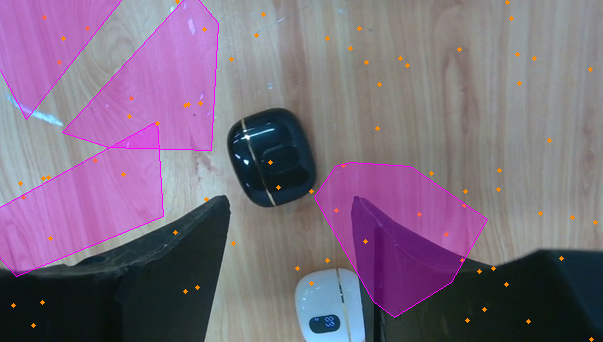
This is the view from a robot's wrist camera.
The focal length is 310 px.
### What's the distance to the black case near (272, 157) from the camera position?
6.4 inches

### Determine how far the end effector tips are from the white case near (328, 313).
3.2 inches

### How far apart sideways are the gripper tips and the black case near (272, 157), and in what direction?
left: 0.3 inches

